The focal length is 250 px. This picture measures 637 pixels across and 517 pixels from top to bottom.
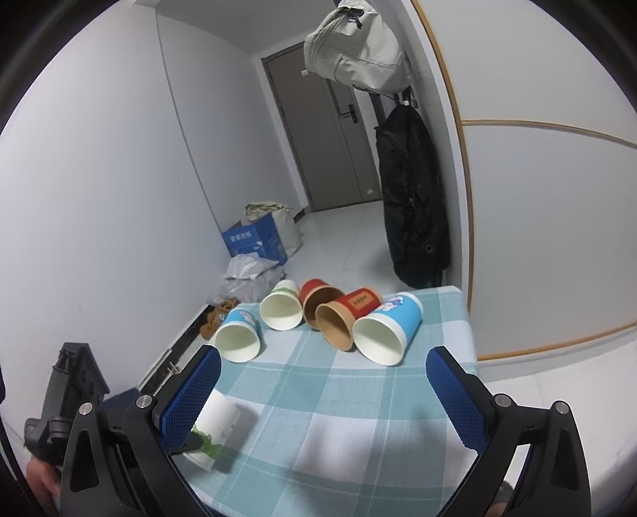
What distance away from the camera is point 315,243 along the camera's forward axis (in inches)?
76.44

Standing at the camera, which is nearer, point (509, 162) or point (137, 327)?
point (509, 162)

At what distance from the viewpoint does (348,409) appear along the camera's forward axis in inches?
9.69

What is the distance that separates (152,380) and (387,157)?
1.312 metres

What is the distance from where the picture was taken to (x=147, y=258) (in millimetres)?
996

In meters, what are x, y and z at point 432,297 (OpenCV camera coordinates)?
(0.172, 0.034, 0.362)

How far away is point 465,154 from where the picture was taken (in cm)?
31.0

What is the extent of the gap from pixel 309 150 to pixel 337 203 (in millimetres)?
698

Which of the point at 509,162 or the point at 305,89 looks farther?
the point at 305,89

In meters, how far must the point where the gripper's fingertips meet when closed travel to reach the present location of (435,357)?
0.058

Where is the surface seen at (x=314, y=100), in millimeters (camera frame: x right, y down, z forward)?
(-106, -1886, 2142)

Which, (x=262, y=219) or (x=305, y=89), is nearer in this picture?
(x=262, y=219)

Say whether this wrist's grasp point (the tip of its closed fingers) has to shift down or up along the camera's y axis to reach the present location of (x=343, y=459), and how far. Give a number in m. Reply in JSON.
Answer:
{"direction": "down", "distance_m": 0.144}

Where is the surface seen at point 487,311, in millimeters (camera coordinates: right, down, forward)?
(355, 78, 448)

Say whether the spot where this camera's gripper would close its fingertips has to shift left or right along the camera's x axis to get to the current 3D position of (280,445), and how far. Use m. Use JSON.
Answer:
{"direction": "left", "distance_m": 0.050}

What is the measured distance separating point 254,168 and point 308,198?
3.087ft

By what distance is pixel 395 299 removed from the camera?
1.005 feet

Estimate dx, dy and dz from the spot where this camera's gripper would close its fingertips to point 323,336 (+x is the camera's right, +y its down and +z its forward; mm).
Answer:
(-3, 57, 243)

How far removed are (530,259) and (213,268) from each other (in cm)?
155.7

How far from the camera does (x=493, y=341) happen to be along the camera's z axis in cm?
48.5

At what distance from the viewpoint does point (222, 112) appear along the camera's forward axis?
1.539 meters

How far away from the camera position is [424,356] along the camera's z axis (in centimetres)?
27.6

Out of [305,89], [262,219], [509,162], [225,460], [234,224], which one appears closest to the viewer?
[225,460]

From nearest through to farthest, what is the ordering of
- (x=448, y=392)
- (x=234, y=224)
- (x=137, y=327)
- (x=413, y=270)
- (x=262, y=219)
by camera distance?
1. (x=448, y=392)
2. (x=413, y=270)
3. (x=137, y=327)
4. (x=262, y=219)
5. (x=234, y=224)

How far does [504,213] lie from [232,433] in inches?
21.10

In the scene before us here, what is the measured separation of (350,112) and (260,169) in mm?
1126

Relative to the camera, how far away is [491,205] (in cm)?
33.7
